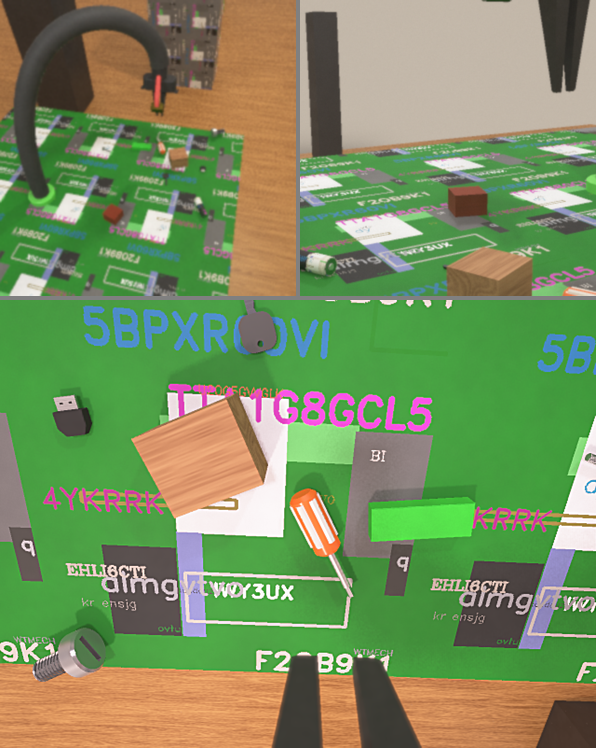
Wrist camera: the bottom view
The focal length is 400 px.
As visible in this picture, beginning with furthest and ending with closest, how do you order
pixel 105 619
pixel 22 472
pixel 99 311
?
pixel 105 619 → pixel 22 472 → pixel 99 311

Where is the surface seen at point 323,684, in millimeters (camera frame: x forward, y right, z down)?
(1300, 83, 520)

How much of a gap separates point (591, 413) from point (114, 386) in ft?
1.093

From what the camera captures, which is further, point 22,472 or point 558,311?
point 22,472

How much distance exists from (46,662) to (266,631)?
0.604 feet

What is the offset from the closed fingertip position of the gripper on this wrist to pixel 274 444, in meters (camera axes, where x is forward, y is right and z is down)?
(0.180, -0.027, -0.095)

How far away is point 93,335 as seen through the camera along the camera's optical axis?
260 mm

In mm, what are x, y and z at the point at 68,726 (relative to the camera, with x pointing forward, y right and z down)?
(1360, -781, 686)

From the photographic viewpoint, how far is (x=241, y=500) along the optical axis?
30.5cm

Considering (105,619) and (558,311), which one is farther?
(105,619)

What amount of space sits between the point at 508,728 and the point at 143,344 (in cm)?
161.9

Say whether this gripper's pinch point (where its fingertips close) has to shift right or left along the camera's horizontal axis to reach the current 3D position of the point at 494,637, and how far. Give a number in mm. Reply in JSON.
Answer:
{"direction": "right", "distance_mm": 165}

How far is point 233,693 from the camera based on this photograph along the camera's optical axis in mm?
1312

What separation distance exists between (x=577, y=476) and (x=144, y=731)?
1.503m

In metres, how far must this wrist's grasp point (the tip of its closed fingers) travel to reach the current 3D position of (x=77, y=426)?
0.252

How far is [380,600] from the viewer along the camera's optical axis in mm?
340

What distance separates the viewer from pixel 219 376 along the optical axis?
27.0cm

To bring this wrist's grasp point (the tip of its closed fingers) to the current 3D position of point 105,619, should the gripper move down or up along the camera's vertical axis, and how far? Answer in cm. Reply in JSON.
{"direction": "down", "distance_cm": 4.5}

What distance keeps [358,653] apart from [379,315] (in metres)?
0.271

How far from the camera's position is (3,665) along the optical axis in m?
1.259

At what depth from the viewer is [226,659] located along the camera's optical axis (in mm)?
362

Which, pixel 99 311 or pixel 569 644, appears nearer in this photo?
pixel 99 311

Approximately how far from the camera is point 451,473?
0.298 m

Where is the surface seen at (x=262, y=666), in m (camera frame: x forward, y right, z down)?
(0.366, -0.033, 0.131)

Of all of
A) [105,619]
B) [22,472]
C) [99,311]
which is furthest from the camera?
[105,619]

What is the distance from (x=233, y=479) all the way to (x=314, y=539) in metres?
0.080

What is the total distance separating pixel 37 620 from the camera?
34.4 cm
